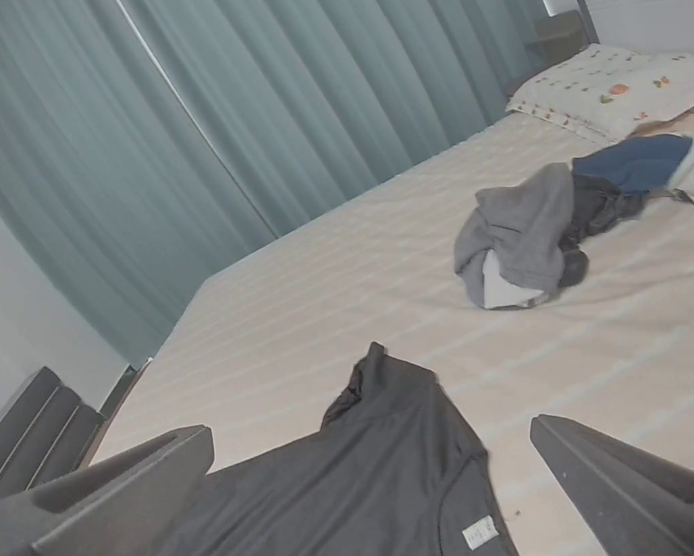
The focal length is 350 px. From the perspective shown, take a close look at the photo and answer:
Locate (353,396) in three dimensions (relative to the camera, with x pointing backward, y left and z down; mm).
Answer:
(-523, -9, 180)

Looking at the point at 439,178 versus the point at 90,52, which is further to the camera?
the point at 90,52

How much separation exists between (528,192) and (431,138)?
1176mm

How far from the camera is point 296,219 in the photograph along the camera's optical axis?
178.3cm

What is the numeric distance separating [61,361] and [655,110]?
3.07 meters

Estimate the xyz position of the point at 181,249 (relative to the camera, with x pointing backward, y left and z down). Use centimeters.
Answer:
(-189.0, 94.4, -15.1)

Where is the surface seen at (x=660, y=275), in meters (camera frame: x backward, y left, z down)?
(-0.373, -0.425, 0.004)

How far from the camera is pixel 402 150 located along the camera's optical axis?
1.58 meters

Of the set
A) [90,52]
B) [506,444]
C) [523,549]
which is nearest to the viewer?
[523,549]

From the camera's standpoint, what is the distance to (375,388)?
1.710 feet

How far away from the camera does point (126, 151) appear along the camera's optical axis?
1589 mm

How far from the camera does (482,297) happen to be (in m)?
0.53

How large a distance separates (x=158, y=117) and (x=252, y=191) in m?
0.60

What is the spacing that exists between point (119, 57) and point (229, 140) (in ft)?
2.34

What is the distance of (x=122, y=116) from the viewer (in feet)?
4.89

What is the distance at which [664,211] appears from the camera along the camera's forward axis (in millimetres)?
439

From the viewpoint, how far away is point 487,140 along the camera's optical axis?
1105 mm

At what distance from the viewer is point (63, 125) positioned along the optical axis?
1.50 metres

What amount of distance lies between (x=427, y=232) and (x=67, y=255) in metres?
2.31

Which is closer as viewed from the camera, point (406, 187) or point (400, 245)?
point (400, 245)

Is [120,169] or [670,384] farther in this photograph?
[120,169]

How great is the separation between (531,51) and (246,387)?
1.77 meters

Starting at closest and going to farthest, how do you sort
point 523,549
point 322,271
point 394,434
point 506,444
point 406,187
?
point 523,549
point 506,444
point 394,434
point 322,271
point 406,187
